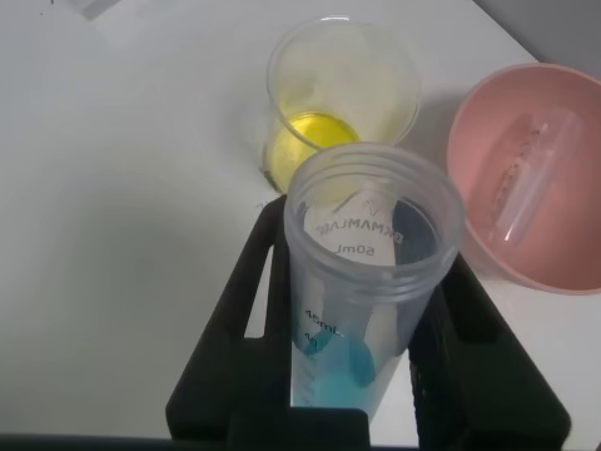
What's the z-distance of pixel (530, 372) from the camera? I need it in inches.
Approximately 2.8 inches.
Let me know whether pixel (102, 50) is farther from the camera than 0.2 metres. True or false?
True
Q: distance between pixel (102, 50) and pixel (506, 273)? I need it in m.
Roughly 0.323 metres in a straight line.
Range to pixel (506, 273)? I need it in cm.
Estimated at 23.2 centimetres.
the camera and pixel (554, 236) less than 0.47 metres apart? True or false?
True
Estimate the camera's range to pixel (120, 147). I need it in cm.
About 29.4 centimetres from the camera.
